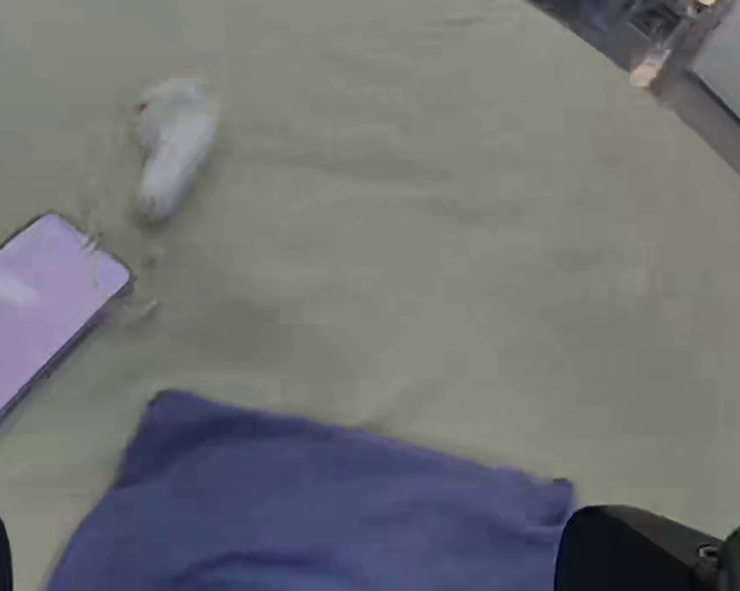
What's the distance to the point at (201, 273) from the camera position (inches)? approximately 11.8 in
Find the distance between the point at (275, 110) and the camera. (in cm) approximately 41.6 cm
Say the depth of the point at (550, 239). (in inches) approximately 19.5 in
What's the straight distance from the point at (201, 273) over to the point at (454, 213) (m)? approximately 0.243 m
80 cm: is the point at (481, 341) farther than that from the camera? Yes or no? no
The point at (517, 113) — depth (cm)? approximately 63.4 cm
